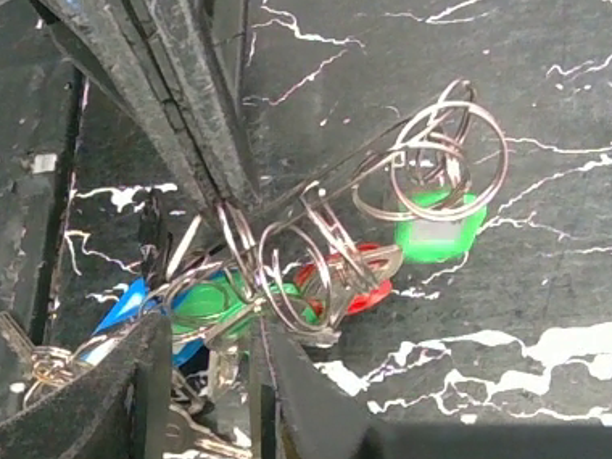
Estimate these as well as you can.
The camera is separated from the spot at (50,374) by 24.3 cm.
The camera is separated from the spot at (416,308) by 23.3 cm.
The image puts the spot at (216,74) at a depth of 13.5 cm.
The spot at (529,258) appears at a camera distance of 23.5 cm.
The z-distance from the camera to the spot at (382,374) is 22.6 cm.
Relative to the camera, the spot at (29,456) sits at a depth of 7.0 cm.
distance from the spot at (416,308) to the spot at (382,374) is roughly 2.5 cm
